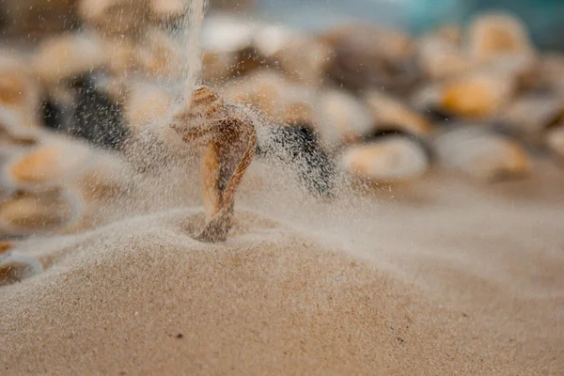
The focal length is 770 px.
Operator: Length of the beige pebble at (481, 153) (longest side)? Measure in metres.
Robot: roughly 0.030 meters
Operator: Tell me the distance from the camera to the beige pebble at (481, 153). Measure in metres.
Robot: roughly 0.235 meters
